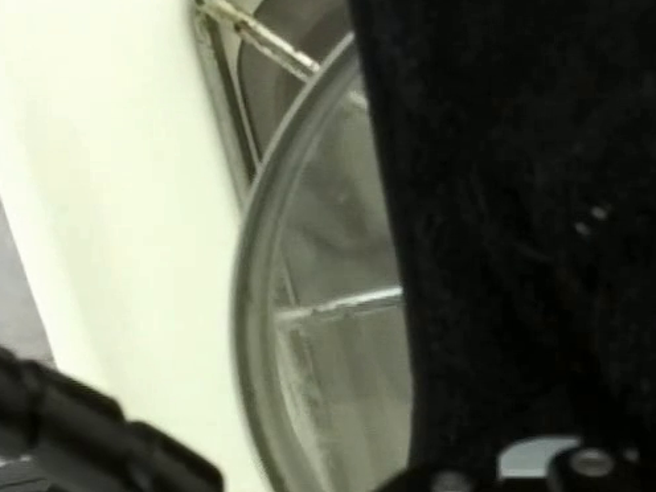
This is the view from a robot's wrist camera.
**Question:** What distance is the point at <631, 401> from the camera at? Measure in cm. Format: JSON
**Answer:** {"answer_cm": 13.3}

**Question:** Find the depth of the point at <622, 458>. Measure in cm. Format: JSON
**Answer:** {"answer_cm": 12.7}

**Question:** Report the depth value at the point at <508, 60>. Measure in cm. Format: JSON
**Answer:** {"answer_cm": 13.1}

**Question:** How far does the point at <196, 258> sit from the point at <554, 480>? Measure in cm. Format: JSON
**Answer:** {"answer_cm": 24.0}

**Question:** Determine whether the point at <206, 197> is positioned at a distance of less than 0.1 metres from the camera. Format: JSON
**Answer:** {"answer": false}

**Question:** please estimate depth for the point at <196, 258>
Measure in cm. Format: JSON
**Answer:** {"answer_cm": 34.7}

